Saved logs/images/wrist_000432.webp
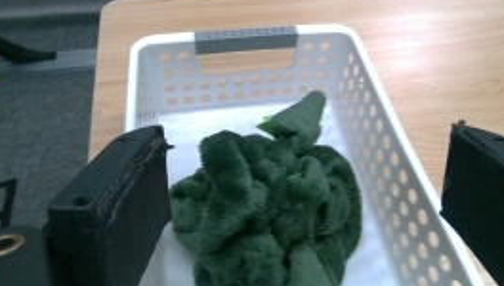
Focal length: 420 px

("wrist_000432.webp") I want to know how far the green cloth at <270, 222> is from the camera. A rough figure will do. 8 inches
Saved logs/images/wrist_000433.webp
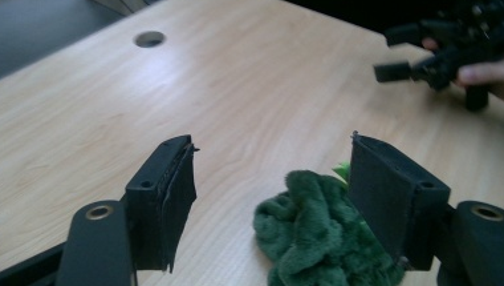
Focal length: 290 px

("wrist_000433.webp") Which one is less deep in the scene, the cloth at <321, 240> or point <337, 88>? The cloth at <321, 240>
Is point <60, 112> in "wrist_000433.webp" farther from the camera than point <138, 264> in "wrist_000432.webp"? Yes
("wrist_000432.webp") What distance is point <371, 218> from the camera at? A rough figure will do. 12 inches
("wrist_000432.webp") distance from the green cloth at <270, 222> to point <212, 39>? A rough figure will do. 6 inches
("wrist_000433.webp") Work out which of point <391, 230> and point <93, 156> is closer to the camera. Point <391, 230>
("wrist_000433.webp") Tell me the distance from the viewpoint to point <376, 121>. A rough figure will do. 14 inches
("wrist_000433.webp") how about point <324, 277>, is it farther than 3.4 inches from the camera Yes
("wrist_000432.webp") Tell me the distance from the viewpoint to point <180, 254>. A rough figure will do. 11 inches
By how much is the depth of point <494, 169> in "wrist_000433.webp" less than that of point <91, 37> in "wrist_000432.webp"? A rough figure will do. 39 inches
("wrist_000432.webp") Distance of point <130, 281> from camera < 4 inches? Yes
